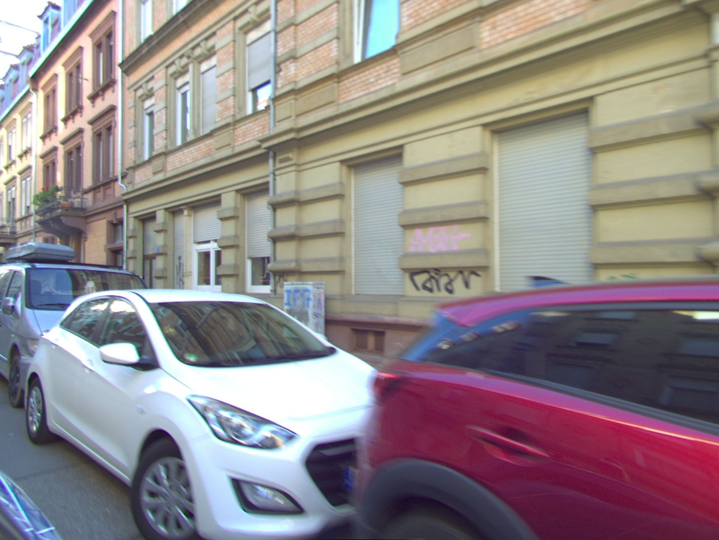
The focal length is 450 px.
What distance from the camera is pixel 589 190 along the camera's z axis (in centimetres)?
553

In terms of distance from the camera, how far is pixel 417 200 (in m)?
6.91

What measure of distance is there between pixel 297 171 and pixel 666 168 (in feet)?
20.1

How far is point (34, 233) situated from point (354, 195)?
21302 millimetres

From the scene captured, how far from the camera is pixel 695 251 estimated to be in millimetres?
4519

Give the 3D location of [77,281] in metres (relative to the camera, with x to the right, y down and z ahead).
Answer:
(-4.62, 0.19, 7.42)

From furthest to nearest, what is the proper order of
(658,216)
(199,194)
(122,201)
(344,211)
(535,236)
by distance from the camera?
(122,201), (199,194), (344,211), (535,236), (658,216)

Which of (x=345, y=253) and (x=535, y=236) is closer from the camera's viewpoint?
(x=535, y=236)

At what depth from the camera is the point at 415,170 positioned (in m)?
6.84

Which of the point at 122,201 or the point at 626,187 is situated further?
the point at 122,201

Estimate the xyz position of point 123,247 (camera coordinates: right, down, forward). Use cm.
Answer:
(-774, -72, 1480)

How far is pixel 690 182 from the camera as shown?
4.56 meters

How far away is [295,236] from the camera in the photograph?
8.60m

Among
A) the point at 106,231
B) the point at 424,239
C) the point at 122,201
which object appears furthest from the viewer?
the point at 106,231

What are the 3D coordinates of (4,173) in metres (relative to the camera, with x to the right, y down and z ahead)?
(-21.78, -5.77, 27.75)

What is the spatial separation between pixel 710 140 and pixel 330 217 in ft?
18.2

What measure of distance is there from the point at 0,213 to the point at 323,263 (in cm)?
2987

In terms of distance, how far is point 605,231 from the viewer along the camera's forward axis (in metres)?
5.17

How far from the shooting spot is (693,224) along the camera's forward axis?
458 cm

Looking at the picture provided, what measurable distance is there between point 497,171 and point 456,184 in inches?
22.7

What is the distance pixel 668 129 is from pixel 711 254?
134 cm

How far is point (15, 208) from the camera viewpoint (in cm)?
2562

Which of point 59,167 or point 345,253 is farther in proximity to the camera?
point 59,167
